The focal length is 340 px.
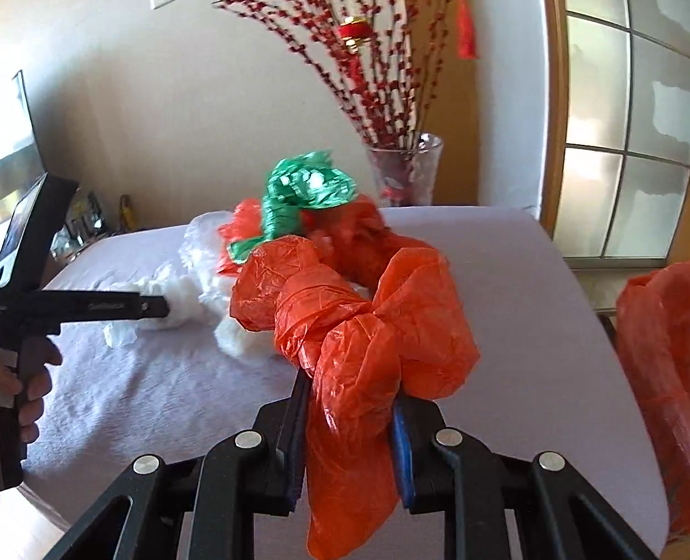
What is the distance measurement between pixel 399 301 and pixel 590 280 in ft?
5.060

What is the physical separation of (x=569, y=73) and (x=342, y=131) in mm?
640

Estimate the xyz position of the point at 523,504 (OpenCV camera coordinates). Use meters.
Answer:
(0.042, 0.052, 0.059)

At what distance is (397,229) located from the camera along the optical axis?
14.25 inches

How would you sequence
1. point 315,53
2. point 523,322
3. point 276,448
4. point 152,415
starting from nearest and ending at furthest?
point 276,448, point 152,415, point 523,322, point 315,53

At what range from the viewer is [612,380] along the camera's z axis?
169 mm

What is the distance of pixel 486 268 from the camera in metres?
0.286

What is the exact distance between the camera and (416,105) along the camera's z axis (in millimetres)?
487

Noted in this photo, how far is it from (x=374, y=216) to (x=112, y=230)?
123.0 centimetres

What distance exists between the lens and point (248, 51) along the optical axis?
0.726 meters

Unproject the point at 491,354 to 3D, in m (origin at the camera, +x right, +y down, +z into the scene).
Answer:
(0.098, 0.049, 0.209)

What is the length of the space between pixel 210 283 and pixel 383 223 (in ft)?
0.476

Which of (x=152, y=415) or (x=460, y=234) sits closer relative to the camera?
(x=152, y=415)

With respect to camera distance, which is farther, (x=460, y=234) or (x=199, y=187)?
(x=199, y=187)

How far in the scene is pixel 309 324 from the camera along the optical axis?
4.50 inches

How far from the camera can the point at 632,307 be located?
0.204 meters

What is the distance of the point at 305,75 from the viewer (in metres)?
0.760

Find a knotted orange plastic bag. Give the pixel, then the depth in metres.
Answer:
(350, 328), 0.106 metres
